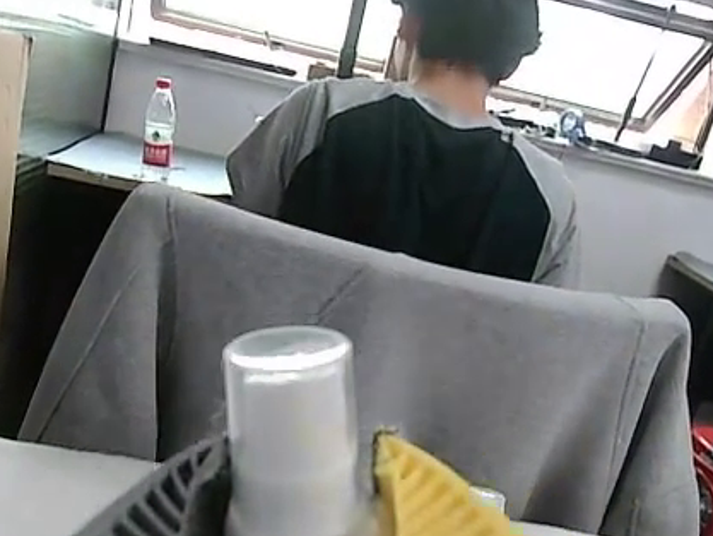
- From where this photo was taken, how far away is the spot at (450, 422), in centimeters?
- 67.8 centimeters
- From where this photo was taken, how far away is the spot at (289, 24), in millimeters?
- 2245 millimeters
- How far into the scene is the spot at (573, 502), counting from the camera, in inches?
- 27.7 inches
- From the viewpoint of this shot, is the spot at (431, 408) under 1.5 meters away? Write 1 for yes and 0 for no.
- 1
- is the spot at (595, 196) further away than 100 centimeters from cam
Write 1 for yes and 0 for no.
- 1
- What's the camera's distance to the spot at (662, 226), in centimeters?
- 234.8 centimeters
